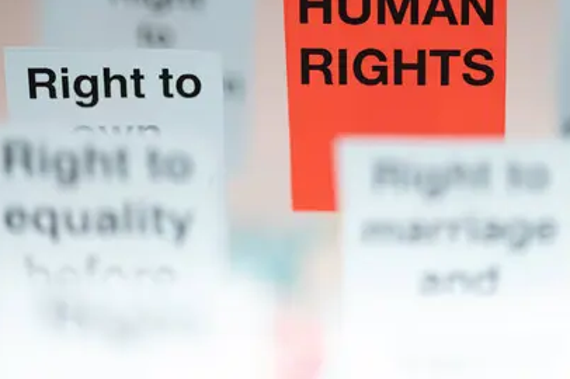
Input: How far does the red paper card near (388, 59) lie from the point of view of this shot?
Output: 379 millimetres
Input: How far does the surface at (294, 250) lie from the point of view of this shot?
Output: 395 millimetres
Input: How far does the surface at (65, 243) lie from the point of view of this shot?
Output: 390 millimetres
